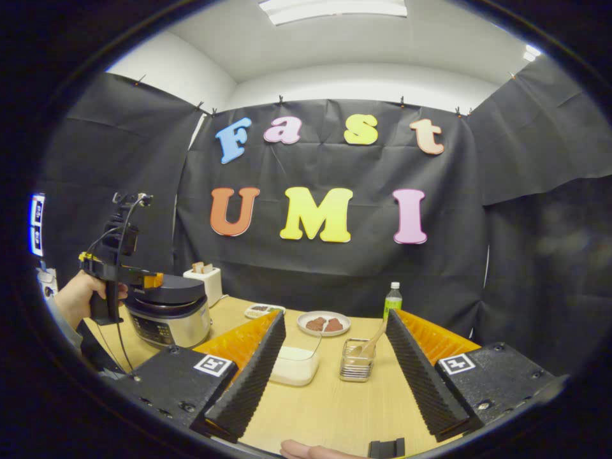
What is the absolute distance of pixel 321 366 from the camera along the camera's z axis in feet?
1.406

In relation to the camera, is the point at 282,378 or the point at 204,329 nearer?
the point at 282,378

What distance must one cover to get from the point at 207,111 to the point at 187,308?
1493 mm

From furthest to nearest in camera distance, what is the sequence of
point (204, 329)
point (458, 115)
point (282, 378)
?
1. point (458, 115)
2. point (204, 329)
3. point (282, 378)

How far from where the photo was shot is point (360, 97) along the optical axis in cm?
113.3

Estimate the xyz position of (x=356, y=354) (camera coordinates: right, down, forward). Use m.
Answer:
(0.109, 0.340, 0.391)

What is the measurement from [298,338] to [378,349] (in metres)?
0.267

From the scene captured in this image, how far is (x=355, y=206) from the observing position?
3.258ft

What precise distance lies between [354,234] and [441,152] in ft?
2.552

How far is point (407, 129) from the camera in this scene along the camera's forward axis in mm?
996

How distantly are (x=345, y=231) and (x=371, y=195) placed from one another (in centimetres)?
25.0

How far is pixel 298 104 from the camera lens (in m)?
1.155

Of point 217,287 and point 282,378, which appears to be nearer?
point 282,378

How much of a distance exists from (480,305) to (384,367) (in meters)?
0.781

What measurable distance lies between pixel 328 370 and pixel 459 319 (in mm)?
832

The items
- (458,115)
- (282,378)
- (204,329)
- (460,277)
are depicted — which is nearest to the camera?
(282,378)

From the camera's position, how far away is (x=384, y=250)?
91.7 centimetres

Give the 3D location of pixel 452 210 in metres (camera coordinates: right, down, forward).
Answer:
(0.752, -0.118, 0.850)

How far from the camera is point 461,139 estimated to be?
2.864 ft

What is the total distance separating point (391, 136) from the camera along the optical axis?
101.7 cm

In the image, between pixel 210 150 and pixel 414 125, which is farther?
pixel 210 150

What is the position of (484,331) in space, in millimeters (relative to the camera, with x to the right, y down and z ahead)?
(903, 609, 612)

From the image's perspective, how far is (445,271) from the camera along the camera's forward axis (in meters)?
0.816
